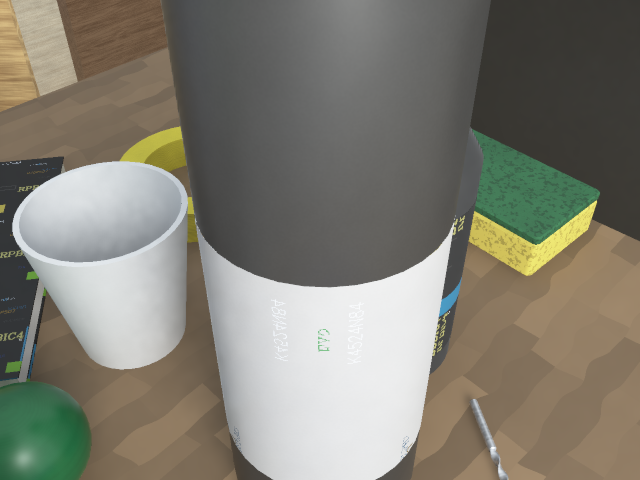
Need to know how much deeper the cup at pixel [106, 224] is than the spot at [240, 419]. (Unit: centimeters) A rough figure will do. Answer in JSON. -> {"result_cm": 12}
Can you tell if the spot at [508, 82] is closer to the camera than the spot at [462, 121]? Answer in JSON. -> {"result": false}
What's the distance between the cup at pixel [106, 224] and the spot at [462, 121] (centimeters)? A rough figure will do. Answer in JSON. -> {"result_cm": 25}
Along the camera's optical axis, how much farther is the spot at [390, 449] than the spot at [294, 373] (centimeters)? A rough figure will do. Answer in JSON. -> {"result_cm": 4}
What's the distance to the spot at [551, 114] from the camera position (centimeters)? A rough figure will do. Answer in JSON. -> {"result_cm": 72}
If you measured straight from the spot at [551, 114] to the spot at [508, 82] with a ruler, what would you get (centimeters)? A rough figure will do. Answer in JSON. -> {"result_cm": 6}
